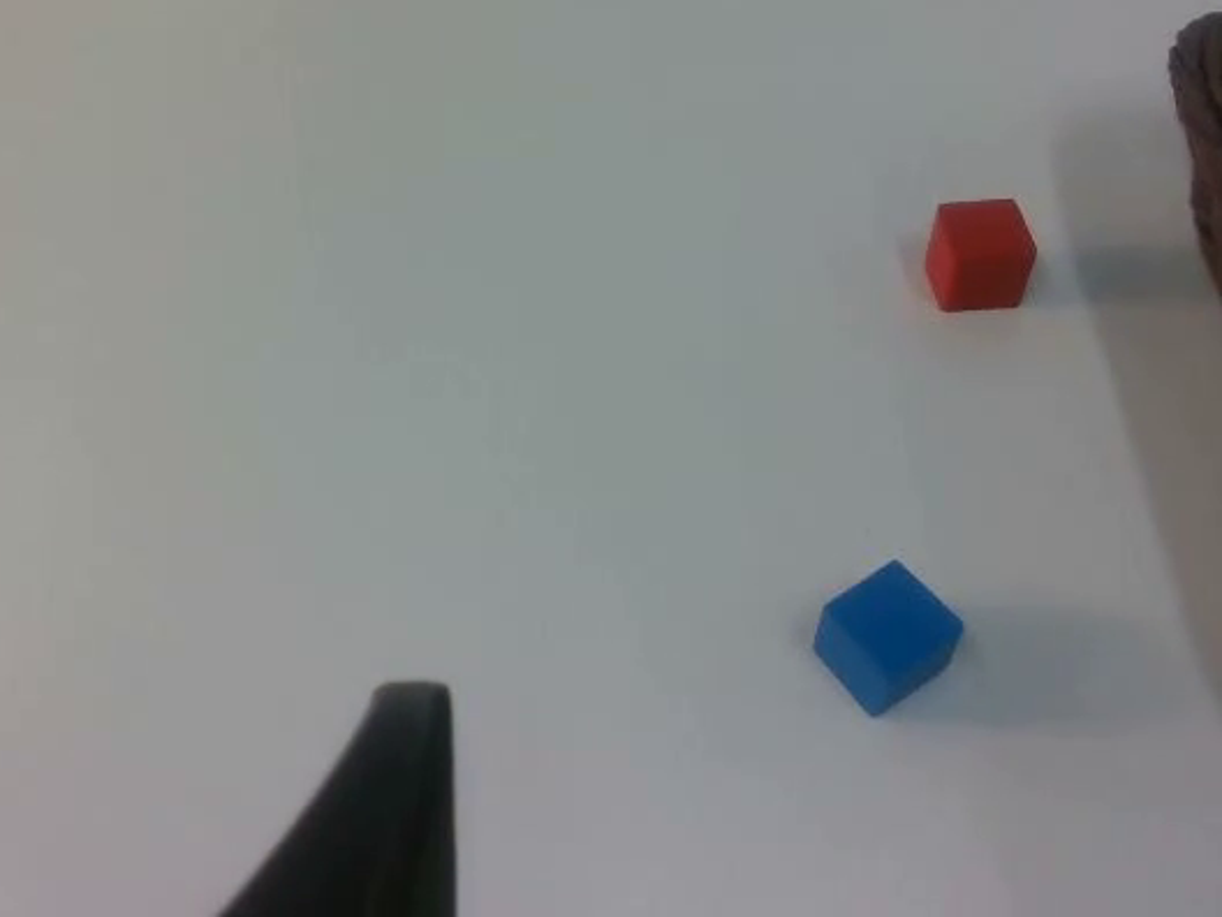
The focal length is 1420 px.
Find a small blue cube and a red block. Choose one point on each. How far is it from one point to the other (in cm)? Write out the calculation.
Small blue cube: pixel (885, 637), depth ≈ 41.3 cm
Red block: pixel (982, 251), depth ≈ 50.7 cm
Offset in the image plane ≈ 13.5 cm
Depth offset = 50.7 − 41.3 = 9.4 cm
Total distance = √(offset in the image plane² + depth offset²) = √(13.5² + 9.4²) = 16.5 cm
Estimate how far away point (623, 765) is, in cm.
42.1
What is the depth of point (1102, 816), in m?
0.403
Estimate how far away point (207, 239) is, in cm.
57.5
